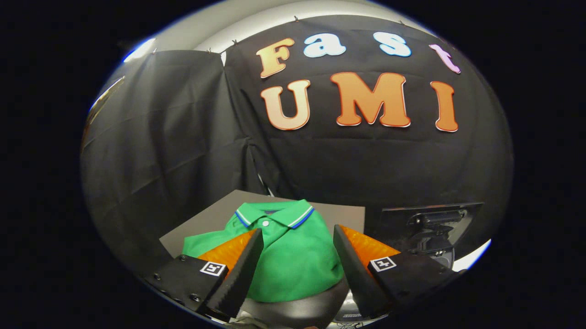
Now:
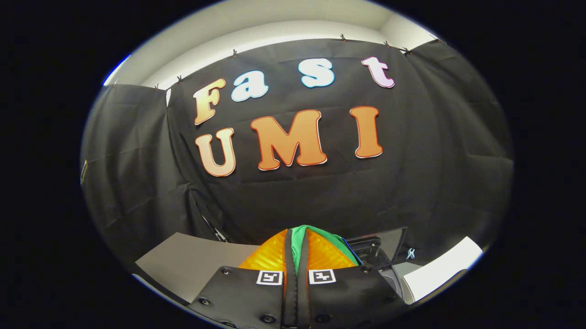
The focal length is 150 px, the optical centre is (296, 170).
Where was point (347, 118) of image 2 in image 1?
[428, 89]
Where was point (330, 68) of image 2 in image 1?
[404, 43]
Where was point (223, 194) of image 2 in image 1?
[286, 150]
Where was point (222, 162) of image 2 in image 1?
[293, 115]
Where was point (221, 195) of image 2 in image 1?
[284, 152]
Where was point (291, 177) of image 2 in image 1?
[371, 137]
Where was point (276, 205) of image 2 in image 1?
[348, 166]
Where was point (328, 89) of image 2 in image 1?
[408, 60]
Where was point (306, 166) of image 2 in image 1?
[388, 126]
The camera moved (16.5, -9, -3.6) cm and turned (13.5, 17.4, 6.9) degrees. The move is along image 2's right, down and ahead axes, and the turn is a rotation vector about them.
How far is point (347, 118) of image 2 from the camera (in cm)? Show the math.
In image 1: (428, 89)
Lens distortion: too large to triangulate
Depth ≈ 69.9 cm
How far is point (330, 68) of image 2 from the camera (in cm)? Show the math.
In image 1: (404, 43)
Lens distortion: too large to triangulate
Depth ≈ 67.0 cm
